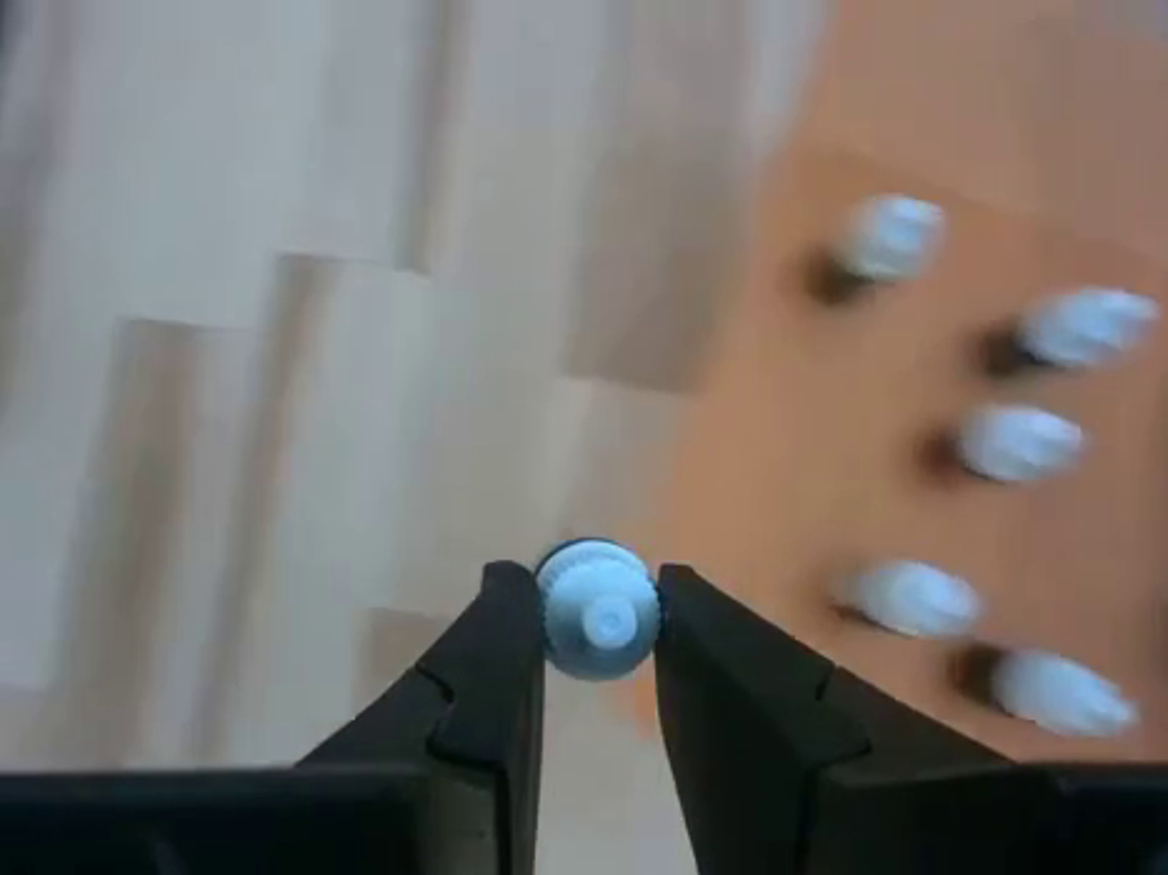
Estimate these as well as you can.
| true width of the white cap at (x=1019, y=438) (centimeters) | 1.9 |
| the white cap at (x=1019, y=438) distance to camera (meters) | 0.197 |
